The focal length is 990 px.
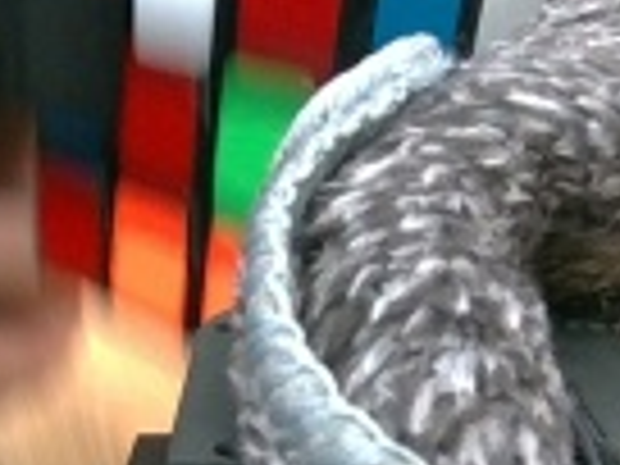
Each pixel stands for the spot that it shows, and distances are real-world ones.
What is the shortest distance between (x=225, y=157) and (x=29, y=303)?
10.7 centimetres

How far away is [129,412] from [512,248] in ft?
0.911

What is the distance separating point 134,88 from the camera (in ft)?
0.397

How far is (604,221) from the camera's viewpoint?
85 millimetres

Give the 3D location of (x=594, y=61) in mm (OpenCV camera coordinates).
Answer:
(25, -15, 88)

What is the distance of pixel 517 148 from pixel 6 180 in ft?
0.494

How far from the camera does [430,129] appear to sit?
0.082 metres

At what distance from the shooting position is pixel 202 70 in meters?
0.117

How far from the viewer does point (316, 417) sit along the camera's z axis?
6.8 centimetres

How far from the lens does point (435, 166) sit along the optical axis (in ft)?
0.260

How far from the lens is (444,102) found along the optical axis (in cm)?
8.4

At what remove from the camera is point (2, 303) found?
20.8 cm

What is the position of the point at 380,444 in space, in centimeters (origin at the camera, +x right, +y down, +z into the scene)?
(0.5, 1.4, 6.6)

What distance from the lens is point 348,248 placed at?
0.077 metres

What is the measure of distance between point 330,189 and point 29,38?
0.189 feet

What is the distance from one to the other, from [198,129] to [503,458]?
2.53 inches

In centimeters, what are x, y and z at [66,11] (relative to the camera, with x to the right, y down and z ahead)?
(-2.9, -2.6, 12.1)
